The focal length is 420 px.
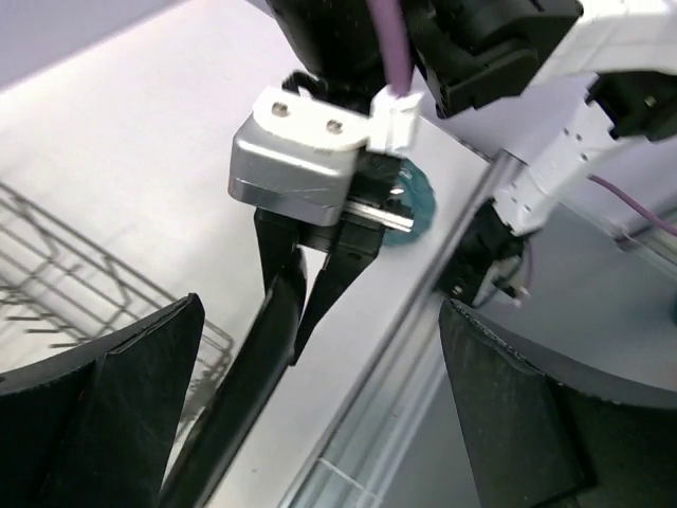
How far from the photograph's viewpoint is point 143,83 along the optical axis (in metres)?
0.71

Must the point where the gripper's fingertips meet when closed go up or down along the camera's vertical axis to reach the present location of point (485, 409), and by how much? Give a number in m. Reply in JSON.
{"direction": "down", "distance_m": 0.021}

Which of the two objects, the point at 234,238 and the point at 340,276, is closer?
the point at 340,276

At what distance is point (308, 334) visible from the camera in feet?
0.84

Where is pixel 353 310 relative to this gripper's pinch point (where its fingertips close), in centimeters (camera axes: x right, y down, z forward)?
(3.1, 6.2, 46.5)

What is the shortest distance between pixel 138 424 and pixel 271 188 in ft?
0.27

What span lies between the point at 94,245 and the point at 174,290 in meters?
0.13

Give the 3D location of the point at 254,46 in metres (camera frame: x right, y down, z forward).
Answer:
(-0.166, -0.424, 0.828)

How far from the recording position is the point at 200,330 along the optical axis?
146 mm

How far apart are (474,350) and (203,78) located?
30.87 inches

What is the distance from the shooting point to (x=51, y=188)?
586 millimetres

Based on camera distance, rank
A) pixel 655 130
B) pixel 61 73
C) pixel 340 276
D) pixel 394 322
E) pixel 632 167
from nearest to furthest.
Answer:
1. pixel 340 276
2. pixel 655 130
3. pixel 394 322
4. pixel 61 73
5. pixel 632 167

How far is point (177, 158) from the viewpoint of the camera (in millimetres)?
662

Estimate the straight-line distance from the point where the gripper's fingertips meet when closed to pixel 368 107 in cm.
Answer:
13.1

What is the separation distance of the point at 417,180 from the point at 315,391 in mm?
407

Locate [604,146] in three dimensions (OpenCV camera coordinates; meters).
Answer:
(0.271, -0.112, 0.415)

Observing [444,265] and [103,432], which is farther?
[444,265]

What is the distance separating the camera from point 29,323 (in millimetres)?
497

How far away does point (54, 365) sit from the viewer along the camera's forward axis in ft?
0.28

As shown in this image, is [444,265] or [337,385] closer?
[337,385]

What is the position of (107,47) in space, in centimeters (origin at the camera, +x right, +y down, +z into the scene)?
(-41.0, -37.5, 73.2)

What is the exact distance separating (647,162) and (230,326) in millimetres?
760

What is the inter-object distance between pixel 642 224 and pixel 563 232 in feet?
0.50

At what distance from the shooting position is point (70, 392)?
0.250 ft

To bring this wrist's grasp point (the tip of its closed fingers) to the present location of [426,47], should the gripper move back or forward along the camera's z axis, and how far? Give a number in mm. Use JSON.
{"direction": "forward", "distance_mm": 67}

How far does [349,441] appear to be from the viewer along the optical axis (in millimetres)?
528

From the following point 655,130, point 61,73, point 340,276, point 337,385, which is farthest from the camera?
point 61,73
